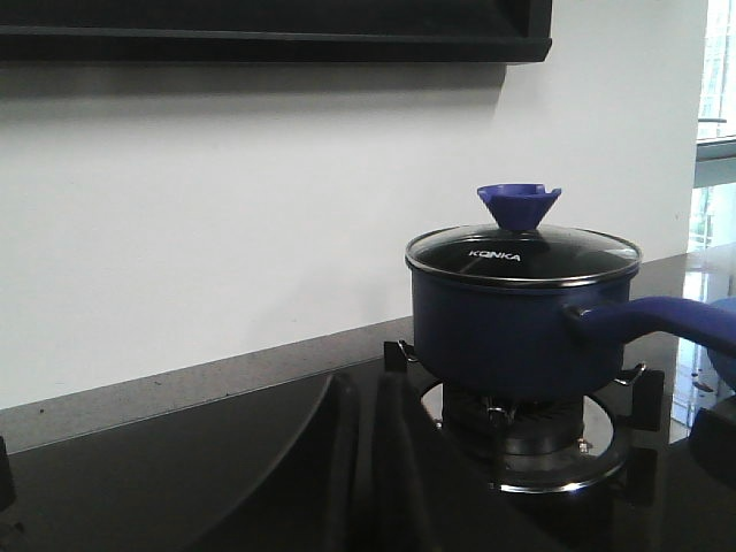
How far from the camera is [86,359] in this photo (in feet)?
1.813

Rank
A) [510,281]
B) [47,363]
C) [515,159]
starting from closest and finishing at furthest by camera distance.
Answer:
[510,281] → [47,363] → [515,159]

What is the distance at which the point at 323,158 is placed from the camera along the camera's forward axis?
613mm

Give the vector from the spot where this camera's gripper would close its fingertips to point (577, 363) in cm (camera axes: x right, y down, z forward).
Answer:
(13.4, 3.8, 24.9)

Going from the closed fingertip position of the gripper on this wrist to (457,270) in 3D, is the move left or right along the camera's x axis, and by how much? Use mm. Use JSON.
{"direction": "right", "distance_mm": 59}

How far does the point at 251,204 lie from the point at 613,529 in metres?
0.423

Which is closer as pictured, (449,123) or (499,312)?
(499,312)

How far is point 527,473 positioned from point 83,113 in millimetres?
465

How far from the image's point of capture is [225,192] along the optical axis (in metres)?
0.574

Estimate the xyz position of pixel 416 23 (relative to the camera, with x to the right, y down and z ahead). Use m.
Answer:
(0.049, -0.232, 0.576)

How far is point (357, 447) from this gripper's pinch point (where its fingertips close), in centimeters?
3.3

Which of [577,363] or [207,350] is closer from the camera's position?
[577,363]

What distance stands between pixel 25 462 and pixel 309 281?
0.308 meters

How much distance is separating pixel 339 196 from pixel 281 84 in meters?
0.133

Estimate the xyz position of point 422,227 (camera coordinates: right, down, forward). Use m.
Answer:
(0.066, -0.031, 0.690)

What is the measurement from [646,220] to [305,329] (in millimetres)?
557

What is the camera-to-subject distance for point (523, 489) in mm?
382

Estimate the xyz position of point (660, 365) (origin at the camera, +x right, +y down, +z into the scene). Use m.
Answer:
(0.286, 0.110, 0.561)

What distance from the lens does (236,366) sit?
59.7cm

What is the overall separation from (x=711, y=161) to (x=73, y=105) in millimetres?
1395

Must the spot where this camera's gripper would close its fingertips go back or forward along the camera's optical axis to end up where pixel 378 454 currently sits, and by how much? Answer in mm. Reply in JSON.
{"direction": "back", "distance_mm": 22}

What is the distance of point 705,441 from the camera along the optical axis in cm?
42.8

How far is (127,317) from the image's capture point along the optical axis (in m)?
0.560

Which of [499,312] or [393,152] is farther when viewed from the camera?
[393,152]

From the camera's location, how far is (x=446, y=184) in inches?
27.25

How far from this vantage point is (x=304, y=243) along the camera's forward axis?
62.6 cm

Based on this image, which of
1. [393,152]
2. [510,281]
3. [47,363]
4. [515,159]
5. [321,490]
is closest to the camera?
[321,490]
